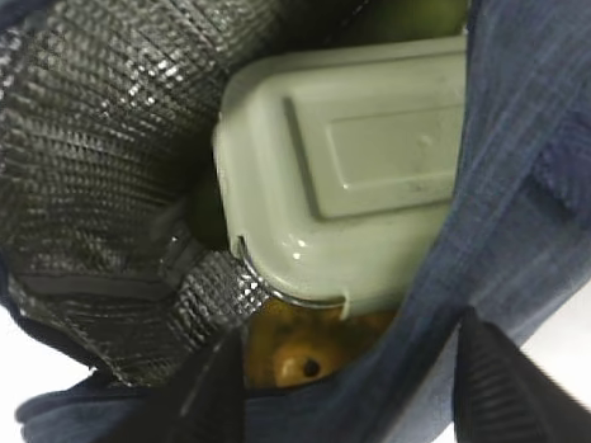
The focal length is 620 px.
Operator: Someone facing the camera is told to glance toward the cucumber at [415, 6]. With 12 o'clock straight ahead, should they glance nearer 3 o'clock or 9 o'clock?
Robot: 9 o'clock
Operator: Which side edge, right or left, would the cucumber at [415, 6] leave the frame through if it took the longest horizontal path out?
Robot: left
